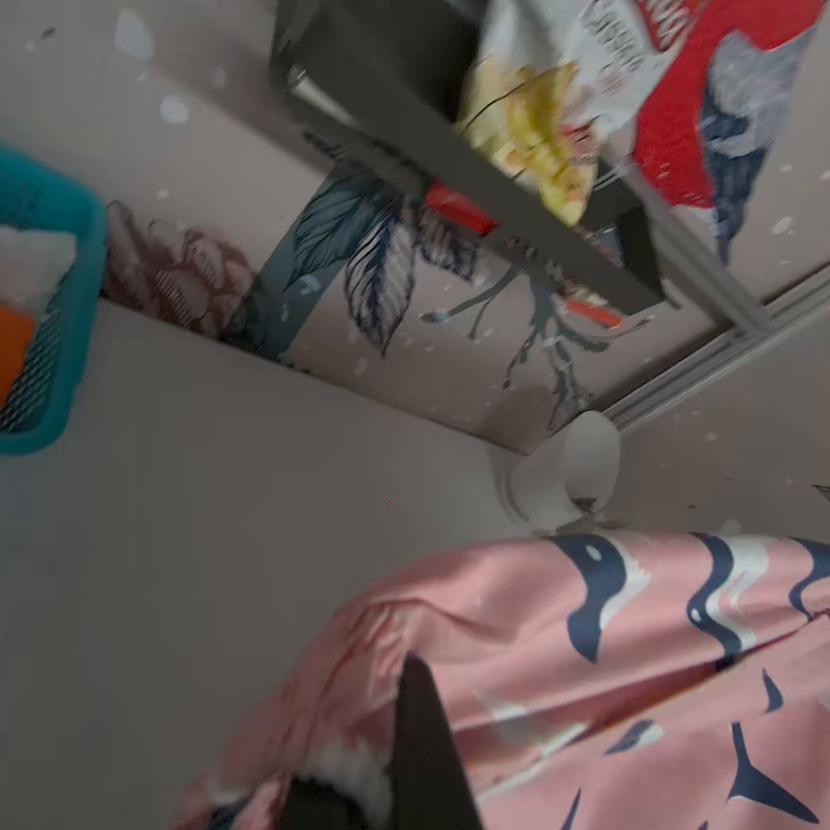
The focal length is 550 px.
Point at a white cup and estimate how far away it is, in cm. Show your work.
Location: (559, 485)
Edge pixels: (518, 516), (619, 438)
Span in the image = √((619 − 518)² + (516 − 438)²) = 128 px
True span ≈ 18.8 cm
Depth = focal length × true span ÷ span in the image = 550 × 18.8 ÷ 128 = 80.8 cm
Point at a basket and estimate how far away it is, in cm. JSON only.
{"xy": [2, 186], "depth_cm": 46.6}
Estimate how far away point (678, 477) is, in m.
0.849
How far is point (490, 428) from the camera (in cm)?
95.9
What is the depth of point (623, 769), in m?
0.186
